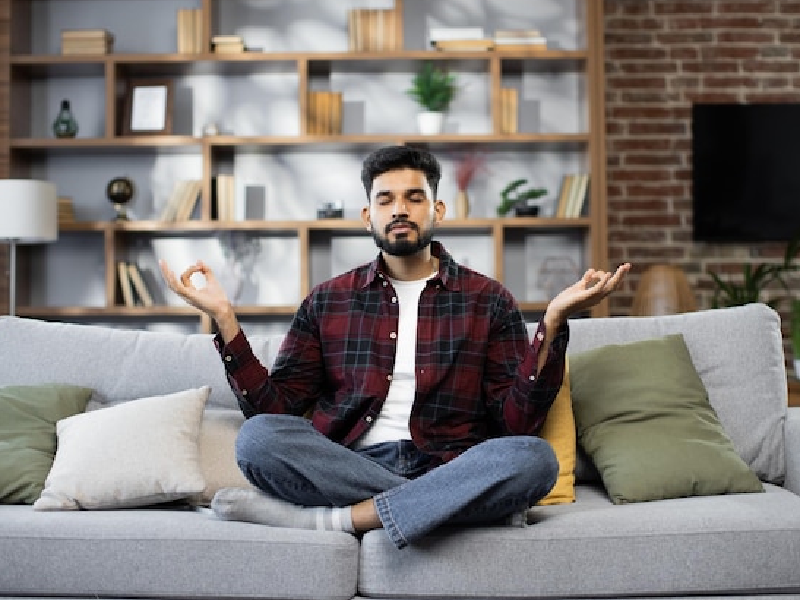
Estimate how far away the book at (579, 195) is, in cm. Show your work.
Edge pixels: (585, 173), (573, 218)
True size ≈ 20.1 cm
Size in pixels = √((585 - 573)² + (218 - 173)²) = 47 px
Focal length ≈ 1120 px
Depth = focal length × true size / size in pixels = 1120 × 20.1 / 47 = 479.0 cm
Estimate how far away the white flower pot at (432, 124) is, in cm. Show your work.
Edge pixels: (416, 120), (443, 120)
True size ≈ 11.9 cm
Size in pixels = 443 - 416 = 27 px
Depth = focal length × true size / size in pixels = 1120 × 11.9 / 27 = 493.6 cm
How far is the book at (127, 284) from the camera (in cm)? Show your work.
Edge pixels: (120, 261), (131, 307)
True size ≈ 20.8 cm
Size in pixels = √((131 - 120)² + (307 - 261)²) = 47 px
Depth = focal length × true size / size in pixels = 1120 × 20.8 / 47 = 495.7 cm
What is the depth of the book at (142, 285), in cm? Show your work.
Edge pixels: (129, 264), (150, 307)
True size ≈ 20.9 cm
Size in pixels = √((150 - 129)² + (307 - 264)²) = 48 px
Depth = focal length × true size / size in pixels = 1120 × 20.9 / 48 = 487.7 cm
